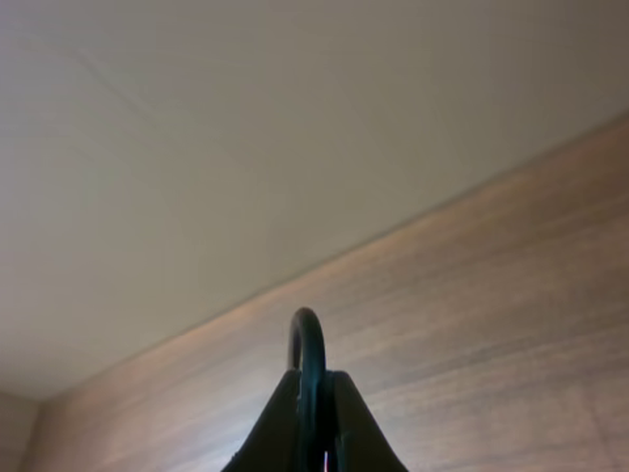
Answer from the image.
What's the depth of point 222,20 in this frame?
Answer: Approx. 16.0 inches.
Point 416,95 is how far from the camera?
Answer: Approx. 19.1 inches.
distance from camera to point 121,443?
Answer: Approx. 30.6 inches.
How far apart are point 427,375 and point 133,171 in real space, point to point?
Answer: Approx. 17.4 inches.
